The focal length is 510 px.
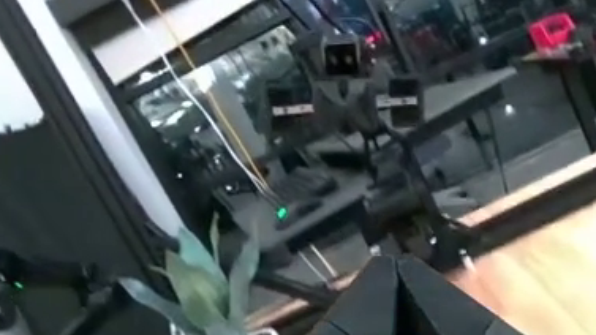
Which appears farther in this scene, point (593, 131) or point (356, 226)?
point (593, 131)

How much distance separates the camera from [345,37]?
2.171ft

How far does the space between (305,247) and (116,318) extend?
1.425 ft

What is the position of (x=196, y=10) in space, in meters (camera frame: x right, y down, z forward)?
(-0.714, -1.128, 3.810)

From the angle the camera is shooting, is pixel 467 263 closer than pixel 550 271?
No

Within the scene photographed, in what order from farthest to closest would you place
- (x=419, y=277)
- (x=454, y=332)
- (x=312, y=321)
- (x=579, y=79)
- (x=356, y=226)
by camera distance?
(x=579, y=79)
(x=356, y=226)
(x=312, y=321)
(x=419, y=277)
(x=454, y=332)

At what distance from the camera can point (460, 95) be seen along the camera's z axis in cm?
133.9

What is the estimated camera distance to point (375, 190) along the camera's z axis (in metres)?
0.75

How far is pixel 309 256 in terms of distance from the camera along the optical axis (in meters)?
1.20

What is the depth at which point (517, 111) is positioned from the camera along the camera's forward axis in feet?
10.98

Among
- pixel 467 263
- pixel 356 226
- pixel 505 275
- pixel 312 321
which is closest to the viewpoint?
pixel 505 275

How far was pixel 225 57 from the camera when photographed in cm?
378.4

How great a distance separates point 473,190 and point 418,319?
3578 millimetres

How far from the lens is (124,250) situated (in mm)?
744

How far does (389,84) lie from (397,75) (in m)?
0.03

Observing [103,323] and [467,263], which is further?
[103,323]

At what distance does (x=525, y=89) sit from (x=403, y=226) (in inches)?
117.31

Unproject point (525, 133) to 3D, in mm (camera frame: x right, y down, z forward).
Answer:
(1551, -233, 3358)

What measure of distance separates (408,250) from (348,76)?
11.00 inches

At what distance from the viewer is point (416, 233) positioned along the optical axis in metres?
0.74

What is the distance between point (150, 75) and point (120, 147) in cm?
57.3

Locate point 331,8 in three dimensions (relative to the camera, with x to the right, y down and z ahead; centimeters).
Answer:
(9.0, -41.5, 135.4)

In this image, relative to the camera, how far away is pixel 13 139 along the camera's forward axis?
3.20 meters
